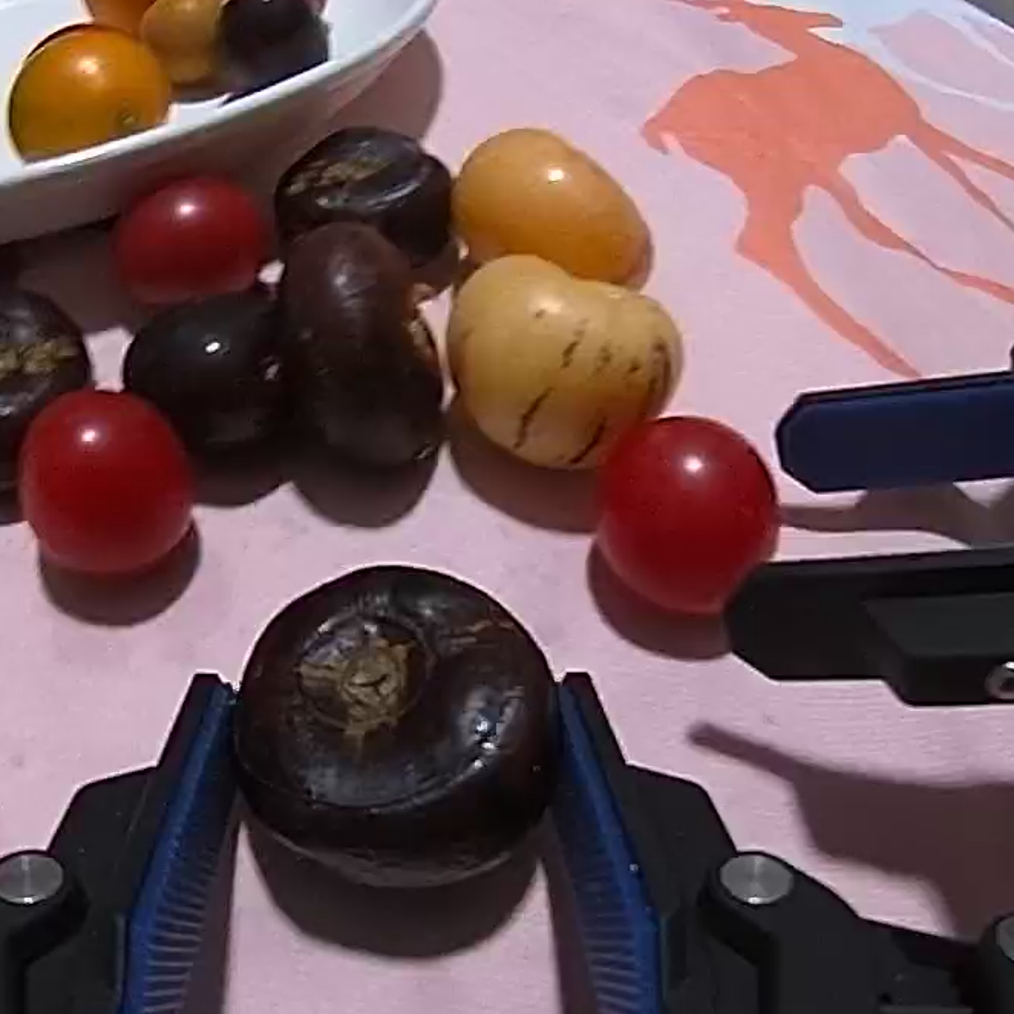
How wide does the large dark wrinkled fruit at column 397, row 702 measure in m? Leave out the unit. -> 0.038
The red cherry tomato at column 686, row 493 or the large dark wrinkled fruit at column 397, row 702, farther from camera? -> red cherry tomato
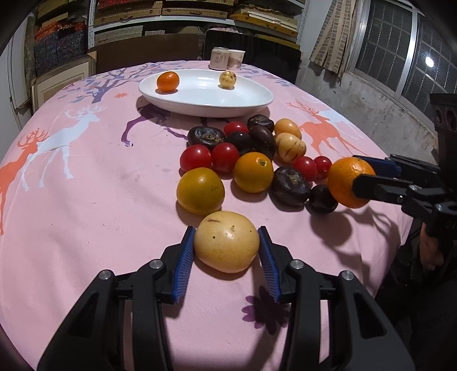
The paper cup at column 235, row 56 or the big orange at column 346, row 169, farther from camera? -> paper cup
